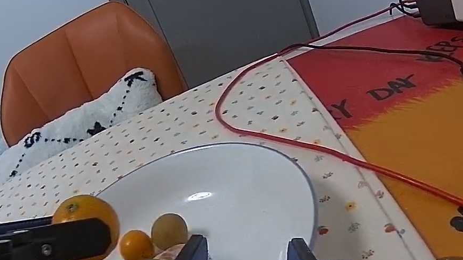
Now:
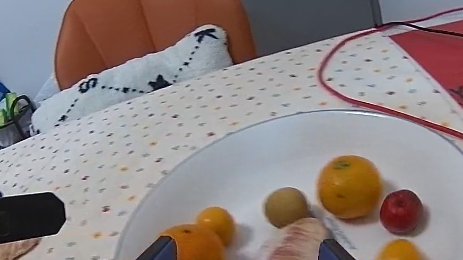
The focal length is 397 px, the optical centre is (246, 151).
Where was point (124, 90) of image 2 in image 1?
[66, 141]
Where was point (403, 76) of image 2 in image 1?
[289, 99]
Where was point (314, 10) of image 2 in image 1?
[251, 35]
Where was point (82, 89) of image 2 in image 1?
[27, 144]
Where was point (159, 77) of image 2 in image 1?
[96, 124]
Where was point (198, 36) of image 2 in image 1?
[127, 80]
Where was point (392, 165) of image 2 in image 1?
[251, 189]
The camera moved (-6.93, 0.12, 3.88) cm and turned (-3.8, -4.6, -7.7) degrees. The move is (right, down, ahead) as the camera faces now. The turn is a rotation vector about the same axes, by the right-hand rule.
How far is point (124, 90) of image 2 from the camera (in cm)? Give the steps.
Match in image 1: (66, 141)
Lens distortion: too large to triangulate
Estimated depth ≈ 82.5 cm
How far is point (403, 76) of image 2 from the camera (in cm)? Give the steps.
Match in image 1: (289, 99)
Lens distortion: too large to triangulate
Estimated depth ≈ 37.0 cm
